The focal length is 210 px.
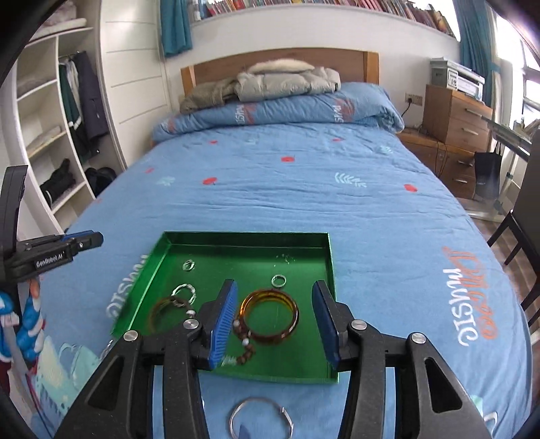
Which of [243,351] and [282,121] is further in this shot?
[282,121]

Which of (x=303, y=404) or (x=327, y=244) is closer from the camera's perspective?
(x=303, y=404)

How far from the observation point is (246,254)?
0.340 metres

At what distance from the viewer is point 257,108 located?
100.9 centimetres

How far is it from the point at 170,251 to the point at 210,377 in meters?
0.244

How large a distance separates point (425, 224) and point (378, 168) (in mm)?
280

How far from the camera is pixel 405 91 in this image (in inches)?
44.78

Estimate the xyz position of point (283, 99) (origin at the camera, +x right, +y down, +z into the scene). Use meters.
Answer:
(0.046, -0.722, 0.987)

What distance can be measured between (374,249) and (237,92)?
1106 millimetres

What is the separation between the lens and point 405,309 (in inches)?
9.28

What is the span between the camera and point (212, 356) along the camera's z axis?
2.56 inches

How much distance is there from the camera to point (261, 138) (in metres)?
0.844

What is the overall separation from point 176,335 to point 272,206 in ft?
1.278

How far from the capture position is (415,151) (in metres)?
1.115

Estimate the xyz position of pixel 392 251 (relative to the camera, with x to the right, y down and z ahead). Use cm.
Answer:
(20.4, 3.7, 32.1)

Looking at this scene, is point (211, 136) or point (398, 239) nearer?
point (398, 239)

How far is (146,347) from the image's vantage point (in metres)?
0.061

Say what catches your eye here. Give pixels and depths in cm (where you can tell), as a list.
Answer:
- wooden headboard (337, 60): 108.0 cm
- wooden dresser (458, 118)
- silver bangle (260, 416)
- grey jacket (286, 82): 91.9 cm
